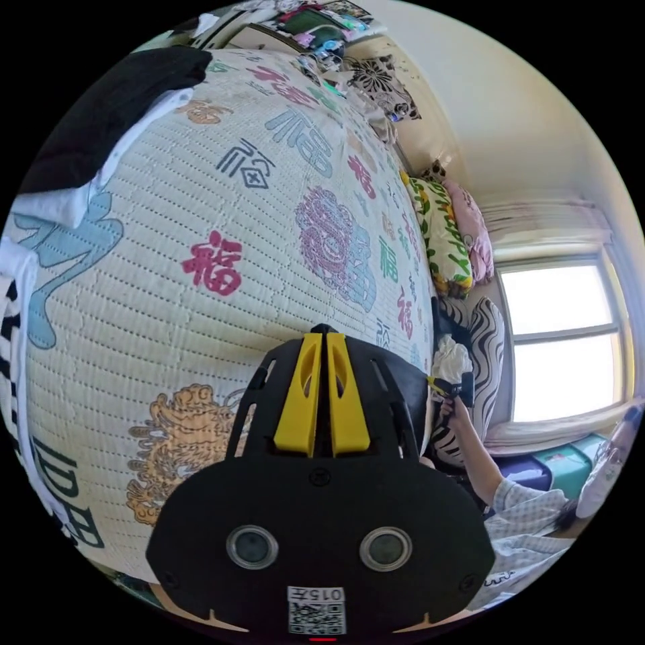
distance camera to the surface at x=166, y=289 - 10 centimetres
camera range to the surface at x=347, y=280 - 25 centimetres
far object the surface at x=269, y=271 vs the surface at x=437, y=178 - the surface at x=437, y=178
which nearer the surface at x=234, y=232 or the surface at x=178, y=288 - the surface at x=178, y=288
